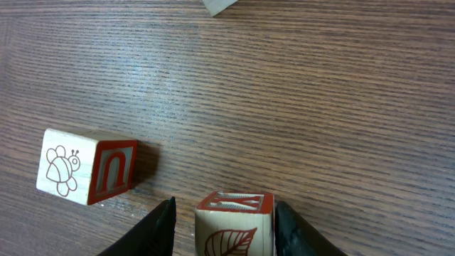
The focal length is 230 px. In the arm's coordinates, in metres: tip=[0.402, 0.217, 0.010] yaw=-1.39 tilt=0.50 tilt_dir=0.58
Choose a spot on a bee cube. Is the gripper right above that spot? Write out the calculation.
Bee cube: pixel (87, 176)
Where the gripper would land: (224, 212)
Error right in the picture: about -0.060 m
Error up in the picture: about 0.013 m
Picture right, in the arm's axes = (cos(yaw), sin(yaw)) = (cos(-1.39), sin(-1.39)) = (0.180, -0.984)
Picture up, in the arm's axes = (-sin(yaw), cos(yaw)) = (0.984, 0.180)
Move = error right * picture right + error up * picture up = -0.060 * (0.180, -0.984) + 0.013 * (0.984, 0.180) = (0.002, 0.061) m
New position = tip + move = (0.402, 0.217) + (0.002, 0.061) = (0.404, 0.278) m
Length of the move = sqrt(0.002^2 + 0.061^2) = 0.061 m
Lined up (within 0.02 m)? 0.061 >= 0.02, so no
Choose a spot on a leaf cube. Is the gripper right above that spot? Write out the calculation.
Leaf cube: pixel (234, 224)
Where the gripper would land: (224, 212)
Error right in the picture: about 0.007 m
Error up in the picture: about 0.001 m
Picture right, in the arm's axes = (cos(yaw), sin(yaw)) = (cos(-1.39), sin(-1.39)) = (0.180, -0.984)
Picture up, in the arm's axes = (-sin(yaw), cos(yaw)) = (0.984, 0.180)
Move = error right * picture right + error up * picture up = 0.007 * (0.180, -0.984) + 0.001 * (0.984, 0.180) = (0.002, -0.007) m
New position = tip + move = (0.402, 0.217) + (0.002, -0.007) = (0.404, 0.210) m
Length of the move = sqrt(0.002^2 + (-0.007)^2) = 0.007 m
Lined up (within 0.02 m)? 0.007 < 0.02, so yes
